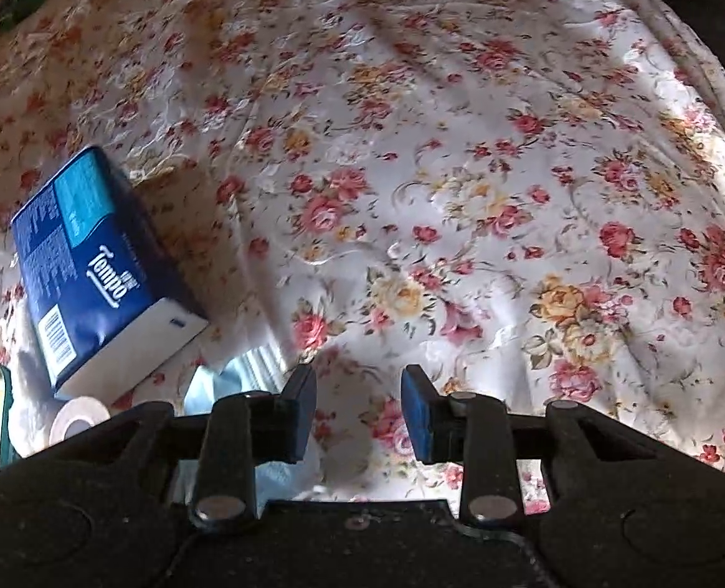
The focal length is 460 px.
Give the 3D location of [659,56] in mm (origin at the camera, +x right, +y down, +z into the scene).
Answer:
(260, -200, 304)

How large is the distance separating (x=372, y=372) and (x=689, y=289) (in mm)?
188

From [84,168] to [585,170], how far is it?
1.115 ft

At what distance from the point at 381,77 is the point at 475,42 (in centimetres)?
9.5

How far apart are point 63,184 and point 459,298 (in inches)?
10.83

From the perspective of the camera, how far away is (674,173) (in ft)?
0.862

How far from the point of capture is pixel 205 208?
0.313m

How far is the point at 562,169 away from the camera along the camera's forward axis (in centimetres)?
27.4

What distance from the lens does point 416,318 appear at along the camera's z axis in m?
0.249

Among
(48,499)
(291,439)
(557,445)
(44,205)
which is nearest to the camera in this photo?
(48,499)

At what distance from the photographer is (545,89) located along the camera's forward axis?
315 mm

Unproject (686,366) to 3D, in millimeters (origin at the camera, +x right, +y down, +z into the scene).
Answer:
(169, 41, 199)

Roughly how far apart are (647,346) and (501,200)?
0.405 feet

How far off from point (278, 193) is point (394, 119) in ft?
0.333

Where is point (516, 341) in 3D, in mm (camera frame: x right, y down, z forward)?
(78, 25, 228)

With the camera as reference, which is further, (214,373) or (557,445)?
(214,373)

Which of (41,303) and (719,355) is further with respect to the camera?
(41,303)

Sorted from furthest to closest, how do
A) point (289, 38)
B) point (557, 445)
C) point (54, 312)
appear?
point (289, 38)
point (54, 312)
point (557, 445)

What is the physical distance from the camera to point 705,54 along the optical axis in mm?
346

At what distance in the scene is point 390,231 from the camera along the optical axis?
0.924ft

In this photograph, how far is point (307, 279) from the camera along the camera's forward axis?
0.274m

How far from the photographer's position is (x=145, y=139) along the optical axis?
1.209 ft

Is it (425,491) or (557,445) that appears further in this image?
(425,491)
